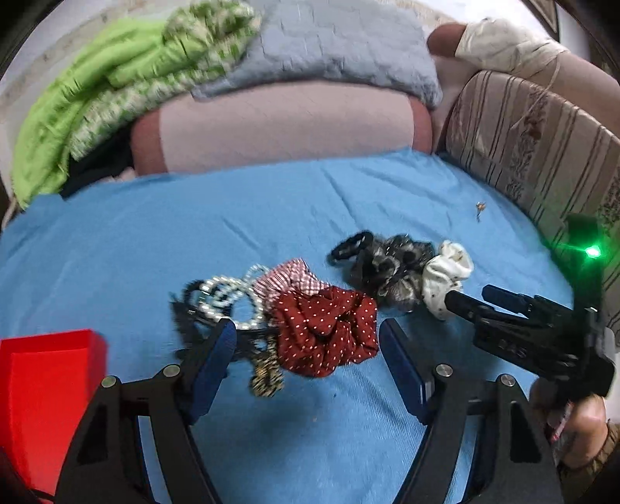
[request] How far does the camera sit from the surface at column 366, row 157 (cm)? Digits only.
[reply] 53.9
[request] How far off is the surface at column 282, row 91 from the surface at column 202, row 145 (cm)? Digits only.
[reply] 21.2
[request] how far the surface at column 212, row 180 from the surface at column 208, row 388
[cm] Digits only.
[reply] 42.9
[request] Can you tell how far the surface at column 208, row 388 is from the camera (cm)? Digits only.
[reply] 7.0
[request] depth of the surface at column 212, row 180
[cm] Digits only.
[reply] 41.9
[request] Could you estimate how far the surface at column 467, row 148 is from the camera (cm)? Digits only.
[reply] 49.4
